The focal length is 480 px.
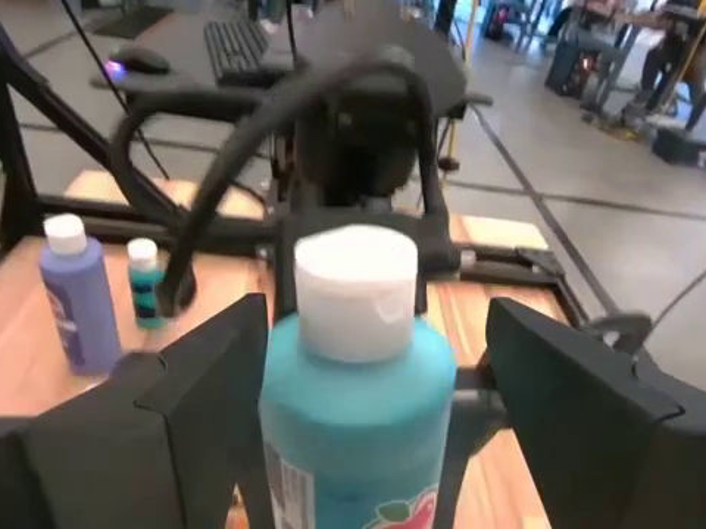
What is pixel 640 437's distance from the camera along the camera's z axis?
6.1 cm

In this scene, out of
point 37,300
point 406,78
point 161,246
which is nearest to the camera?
point 406,78

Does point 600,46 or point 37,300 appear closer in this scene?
point 37,300

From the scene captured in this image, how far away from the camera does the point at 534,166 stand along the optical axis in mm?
3282

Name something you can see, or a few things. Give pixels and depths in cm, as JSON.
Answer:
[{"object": "white cap", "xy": [355, 288], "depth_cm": 10.5}]

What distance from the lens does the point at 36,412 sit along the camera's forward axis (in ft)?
1.363

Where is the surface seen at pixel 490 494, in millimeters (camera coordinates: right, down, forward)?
(123, 207, 427)

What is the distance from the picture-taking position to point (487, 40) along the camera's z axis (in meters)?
5.607

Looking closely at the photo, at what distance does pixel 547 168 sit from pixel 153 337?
3.276 meters

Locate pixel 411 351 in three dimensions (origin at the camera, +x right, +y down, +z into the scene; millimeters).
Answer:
(15, 22, 120)

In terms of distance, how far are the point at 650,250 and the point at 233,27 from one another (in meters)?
2.428

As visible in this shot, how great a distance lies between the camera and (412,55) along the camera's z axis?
0.611ft

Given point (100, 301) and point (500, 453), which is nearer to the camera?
point (100, 301)

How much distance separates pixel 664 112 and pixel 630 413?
4.833 metres

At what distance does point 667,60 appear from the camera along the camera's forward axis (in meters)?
3.818

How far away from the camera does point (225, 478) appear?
0.267ft

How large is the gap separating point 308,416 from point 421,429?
2.8 centimetres

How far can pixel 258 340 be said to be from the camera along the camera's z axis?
9.5 centimetres
